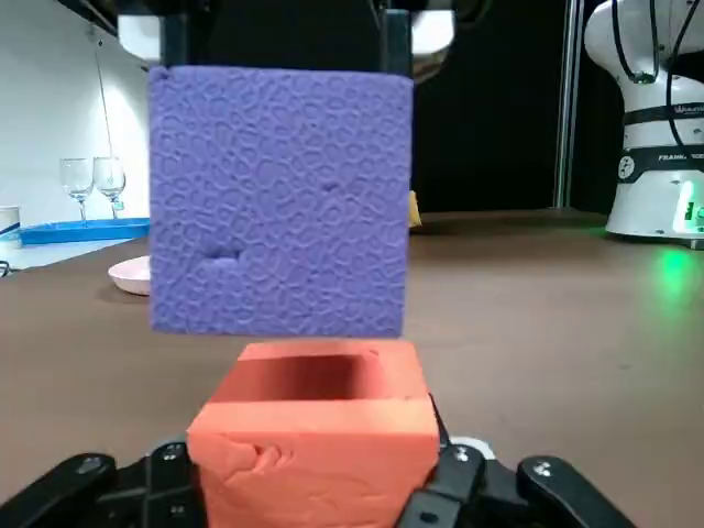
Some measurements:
Operator: In comparison to the orange foam block at (316,433), how is the plate at (130,274) placed relative to the camera: farther or closer?
Robot: farther
Operator: The orange foam block at (316,433) stays put; if you carried the plate at (130,274) there, would you move it right or left across the image?
Robot: right
Operator: Is the purple block at (282,165) more than 0.02 m wide from edge to edge? Answer yes or no.
Robot: yes
